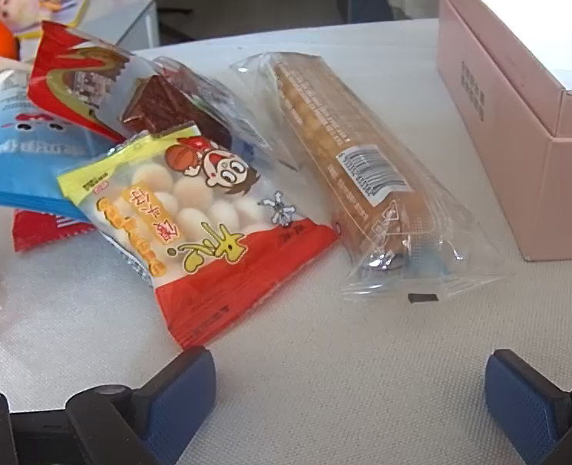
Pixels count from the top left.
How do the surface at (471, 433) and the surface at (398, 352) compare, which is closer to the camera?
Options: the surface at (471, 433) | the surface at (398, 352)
the surface at (471, 433)

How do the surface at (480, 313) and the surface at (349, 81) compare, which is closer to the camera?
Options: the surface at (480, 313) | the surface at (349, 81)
the surface at (480, 313)

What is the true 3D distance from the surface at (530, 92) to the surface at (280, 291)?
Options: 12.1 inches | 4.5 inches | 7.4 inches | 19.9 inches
4.5 inches

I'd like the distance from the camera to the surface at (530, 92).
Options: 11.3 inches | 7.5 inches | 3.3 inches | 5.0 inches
7.5 inches

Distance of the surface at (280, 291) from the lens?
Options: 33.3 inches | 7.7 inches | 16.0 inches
7.7 inches

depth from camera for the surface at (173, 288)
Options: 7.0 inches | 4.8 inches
7.0 inches

